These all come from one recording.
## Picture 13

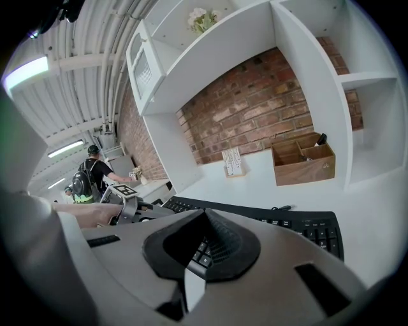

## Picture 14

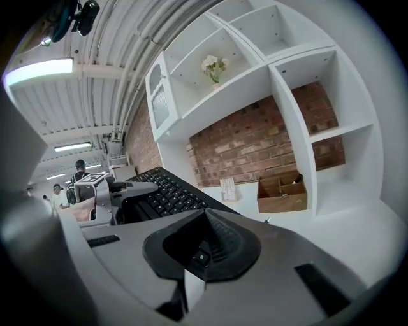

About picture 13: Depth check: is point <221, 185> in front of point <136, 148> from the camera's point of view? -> yes
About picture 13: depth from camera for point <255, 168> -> 45.5 centimetres
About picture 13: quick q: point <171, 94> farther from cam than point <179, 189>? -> no
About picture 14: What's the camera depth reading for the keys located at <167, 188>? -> 23.8 centimetres
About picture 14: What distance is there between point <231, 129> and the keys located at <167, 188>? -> 55.6 centimetres
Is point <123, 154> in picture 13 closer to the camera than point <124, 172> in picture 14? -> no
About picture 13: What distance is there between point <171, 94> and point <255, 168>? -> 56.7 centimetres
